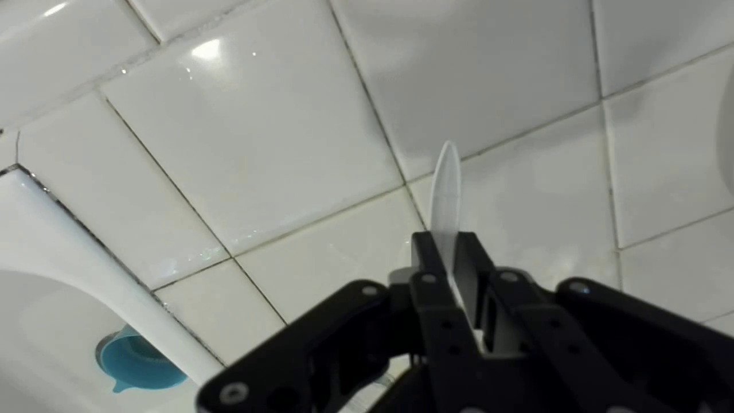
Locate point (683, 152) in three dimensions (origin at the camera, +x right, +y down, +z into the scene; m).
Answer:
(0.183, -0.033, 0.246)

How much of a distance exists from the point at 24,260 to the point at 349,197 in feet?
0.60

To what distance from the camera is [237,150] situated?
0.703 ft

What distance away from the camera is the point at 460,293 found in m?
0.16

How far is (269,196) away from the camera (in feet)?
0.76

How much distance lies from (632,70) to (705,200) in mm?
114

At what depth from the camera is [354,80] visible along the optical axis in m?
0.20

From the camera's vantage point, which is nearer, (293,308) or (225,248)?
(225,248)

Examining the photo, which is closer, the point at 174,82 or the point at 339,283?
the point at 174,82

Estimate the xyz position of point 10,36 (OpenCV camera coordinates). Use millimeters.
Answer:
(-150, -72, 176)

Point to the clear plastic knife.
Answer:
[446,187]

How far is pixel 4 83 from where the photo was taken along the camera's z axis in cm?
18.5

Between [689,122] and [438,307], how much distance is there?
219 millimetres

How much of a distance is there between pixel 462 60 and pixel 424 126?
37mm

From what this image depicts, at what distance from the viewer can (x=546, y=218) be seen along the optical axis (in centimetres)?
26.1

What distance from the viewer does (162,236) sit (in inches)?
9.32

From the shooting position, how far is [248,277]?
26.1 centimetres

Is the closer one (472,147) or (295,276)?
(472,147)
